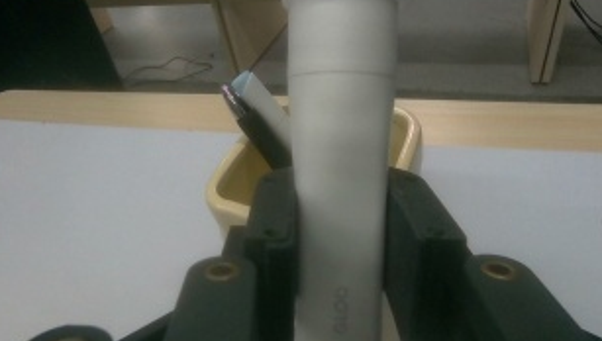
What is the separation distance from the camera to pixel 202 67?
189.2 centimetres

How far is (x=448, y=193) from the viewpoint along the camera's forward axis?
31.0 centimetres

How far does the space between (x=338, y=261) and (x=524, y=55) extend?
72.47 inches

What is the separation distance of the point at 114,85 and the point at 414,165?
139.3cm

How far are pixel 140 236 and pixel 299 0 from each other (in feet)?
0.929

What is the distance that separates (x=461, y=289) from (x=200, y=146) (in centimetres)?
35.4

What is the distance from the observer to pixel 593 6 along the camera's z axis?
6.038 ft

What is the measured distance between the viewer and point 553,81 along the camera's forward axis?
4.941 ft

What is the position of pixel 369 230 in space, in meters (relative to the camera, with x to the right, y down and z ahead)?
(0.014, 0.012, 0.086)

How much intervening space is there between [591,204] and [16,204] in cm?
46.1

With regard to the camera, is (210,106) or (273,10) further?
(273,10)

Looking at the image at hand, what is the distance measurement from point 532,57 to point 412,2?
0.807 meters

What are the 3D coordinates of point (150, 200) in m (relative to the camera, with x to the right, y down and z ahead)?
(-0.126, 0.025, 0.355)

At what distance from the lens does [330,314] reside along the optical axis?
8.7 cm

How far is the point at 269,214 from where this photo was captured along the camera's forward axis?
0.265 ft

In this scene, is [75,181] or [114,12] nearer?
[75,181]

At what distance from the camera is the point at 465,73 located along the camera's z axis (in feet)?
5.307

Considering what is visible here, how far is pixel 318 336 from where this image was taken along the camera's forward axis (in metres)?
0.087

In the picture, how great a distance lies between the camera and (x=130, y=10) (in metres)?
2.579

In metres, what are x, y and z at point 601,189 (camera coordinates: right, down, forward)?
(0.206, 0.013, 0.292)

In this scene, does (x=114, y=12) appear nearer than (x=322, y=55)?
No

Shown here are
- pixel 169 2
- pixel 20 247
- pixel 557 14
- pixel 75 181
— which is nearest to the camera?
pixel 20 247

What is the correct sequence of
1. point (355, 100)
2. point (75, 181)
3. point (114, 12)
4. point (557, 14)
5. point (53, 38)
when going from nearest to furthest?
point (355, 100), point (75, 181), point (53, 38), point (557, 14), point (114, 12)
